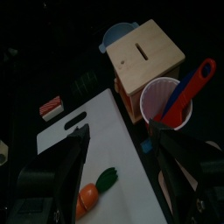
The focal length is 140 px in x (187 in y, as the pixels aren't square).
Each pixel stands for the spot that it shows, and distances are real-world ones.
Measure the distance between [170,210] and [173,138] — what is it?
26.6 centimetres

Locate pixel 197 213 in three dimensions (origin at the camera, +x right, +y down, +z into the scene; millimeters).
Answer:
(47, 43, 76)

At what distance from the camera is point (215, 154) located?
2.99 inches

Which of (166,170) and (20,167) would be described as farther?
(20,167)

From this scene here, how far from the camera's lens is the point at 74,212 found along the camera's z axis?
0.10 meters

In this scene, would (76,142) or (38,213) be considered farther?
(76,142)

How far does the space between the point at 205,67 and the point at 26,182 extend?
0.853 feet

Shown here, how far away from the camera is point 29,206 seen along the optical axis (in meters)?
0.07

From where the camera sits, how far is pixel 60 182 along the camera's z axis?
74 millimetres

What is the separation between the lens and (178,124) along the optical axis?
278mm

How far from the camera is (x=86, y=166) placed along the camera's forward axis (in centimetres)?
39.4

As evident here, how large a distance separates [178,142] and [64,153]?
73 mm

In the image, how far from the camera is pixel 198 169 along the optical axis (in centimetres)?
7.3

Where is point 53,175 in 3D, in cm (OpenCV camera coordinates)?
(-3.0, 2.5, 7.0)

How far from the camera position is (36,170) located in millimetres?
72

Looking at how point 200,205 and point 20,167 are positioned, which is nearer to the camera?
point 200,205
